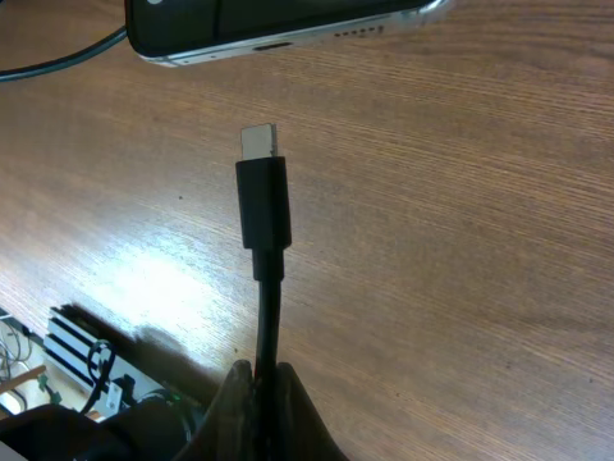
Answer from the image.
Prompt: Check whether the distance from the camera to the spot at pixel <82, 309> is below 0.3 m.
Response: no

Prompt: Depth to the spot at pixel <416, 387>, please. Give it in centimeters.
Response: approximately 30.3 cm

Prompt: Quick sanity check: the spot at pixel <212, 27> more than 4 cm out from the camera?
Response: yes

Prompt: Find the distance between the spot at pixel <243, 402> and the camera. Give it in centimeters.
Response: approximately 7.1 cm

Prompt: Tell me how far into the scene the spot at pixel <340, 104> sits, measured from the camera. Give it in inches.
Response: approximately 12.6 in

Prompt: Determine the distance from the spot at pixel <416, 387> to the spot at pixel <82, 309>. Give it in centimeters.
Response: approximately 36.2 cm

